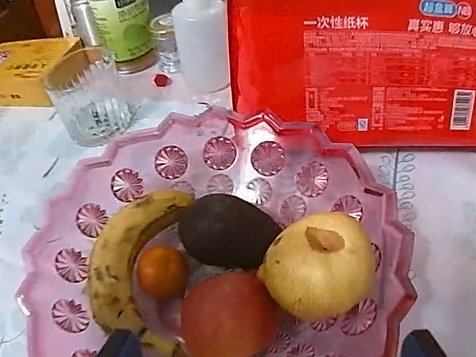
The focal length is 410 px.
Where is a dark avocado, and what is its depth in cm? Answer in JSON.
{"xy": [225, 231], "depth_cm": 29.9}
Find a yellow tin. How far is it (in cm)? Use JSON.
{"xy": [20, 72], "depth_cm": 45.4}
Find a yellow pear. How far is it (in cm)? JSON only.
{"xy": [320, 266], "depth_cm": 23.4}
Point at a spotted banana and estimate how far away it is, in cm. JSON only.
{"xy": [110, 266], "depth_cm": 28.1}
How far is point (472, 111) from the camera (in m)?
0.354
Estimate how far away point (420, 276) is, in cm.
32.6
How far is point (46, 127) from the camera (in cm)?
45.2
